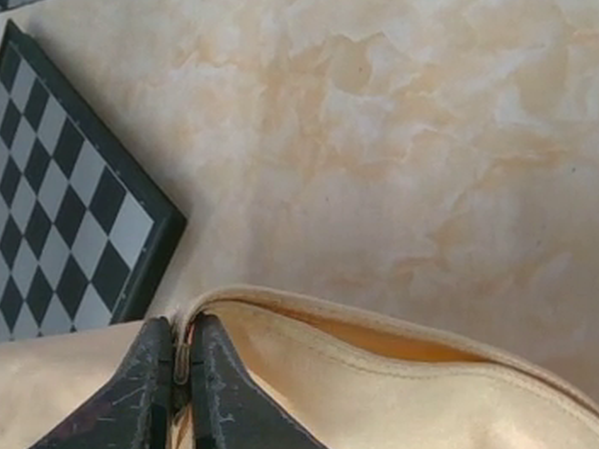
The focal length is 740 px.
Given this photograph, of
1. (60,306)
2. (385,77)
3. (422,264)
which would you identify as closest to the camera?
(422,264)

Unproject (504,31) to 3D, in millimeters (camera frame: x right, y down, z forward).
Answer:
(80, -77, 306)

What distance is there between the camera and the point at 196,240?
17.15 inches

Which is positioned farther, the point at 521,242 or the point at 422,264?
the point at 422,264

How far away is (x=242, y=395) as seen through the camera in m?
0.10

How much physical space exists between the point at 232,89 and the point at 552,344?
23.0 centimetres

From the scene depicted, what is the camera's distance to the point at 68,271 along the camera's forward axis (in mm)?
501

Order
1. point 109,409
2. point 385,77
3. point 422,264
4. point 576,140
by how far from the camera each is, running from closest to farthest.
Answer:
point 109,409 < point 576,140 < point 422,264 < point 385,77

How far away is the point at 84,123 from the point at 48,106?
0.207 feet

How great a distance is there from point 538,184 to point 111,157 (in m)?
0.28

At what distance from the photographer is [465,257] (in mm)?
309

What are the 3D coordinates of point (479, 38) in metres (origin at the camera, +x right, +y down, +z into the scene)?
(0.072, -0.077, 0.314)

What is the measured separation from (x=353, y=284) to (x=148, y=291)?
0.519ft

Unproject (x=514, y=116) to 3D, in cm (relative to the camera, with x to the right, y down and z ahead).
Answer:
(8.3, -4.2, 30.0)

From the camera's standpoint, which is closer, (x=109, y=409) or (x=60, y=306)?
(x=109, y=409)

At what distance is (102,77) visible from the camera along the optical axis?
0.53 meters

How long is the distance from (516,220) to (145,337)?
0.20 meters

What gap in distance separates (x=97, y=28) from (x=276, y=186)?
0.799ft

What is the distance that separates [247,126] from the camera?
0.41m

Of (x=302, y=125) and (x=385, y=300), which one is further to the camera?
(x=302, y=125)

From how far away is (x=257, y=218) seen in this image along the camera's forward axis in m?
0.40

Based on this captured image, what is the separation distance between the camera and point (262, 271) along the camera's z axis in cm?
39.4

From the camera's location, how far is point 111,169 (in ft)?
1.55
